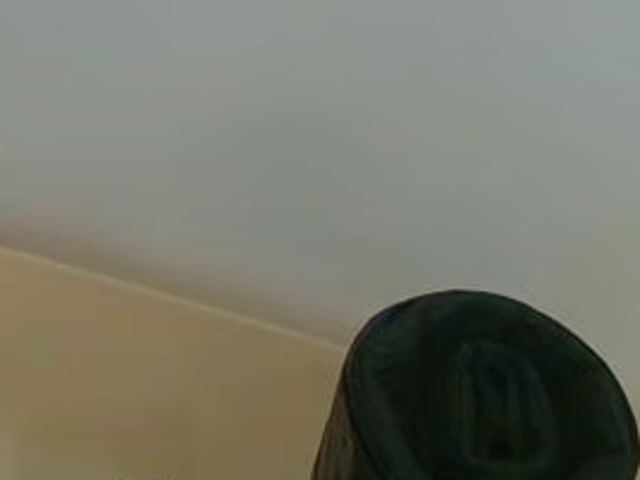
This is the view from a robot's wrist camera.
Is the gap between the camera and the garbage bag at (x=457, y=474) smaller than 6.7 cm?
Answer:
No.
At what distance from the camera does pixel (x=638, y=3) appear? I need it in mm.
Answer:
Pixel (x=638, y=3) sits about 193 mm away.
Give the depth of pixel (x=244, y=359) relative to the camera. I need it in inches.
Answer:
Roughly 9.9 in.
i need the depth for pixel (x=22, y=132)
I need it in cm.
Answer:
I'd say 25.5 cm.
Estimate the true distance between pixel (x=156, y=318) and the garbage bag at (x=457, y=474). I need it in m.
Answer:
It comes to 0.152 m.
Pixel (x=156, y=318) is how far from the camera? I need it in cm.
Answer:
I'd estimate 24.9 cm.
